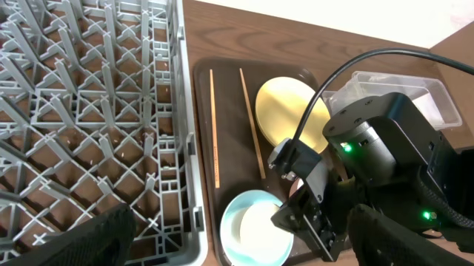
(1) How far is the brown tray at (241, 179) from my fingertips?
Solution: The gap is 337 millimetres.
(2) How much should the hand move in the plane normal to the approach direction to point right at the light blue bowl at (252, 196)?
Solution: You'd move 23 millimetres right and 191 millimetres down.
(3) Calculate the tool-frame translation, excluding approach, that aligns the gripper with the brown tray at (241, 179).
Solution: It's 4 millimetres right and 191 millimetres down.
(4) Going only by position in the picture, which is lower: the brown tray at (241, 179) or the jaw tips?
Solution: The jaw tips are lower in the picture.
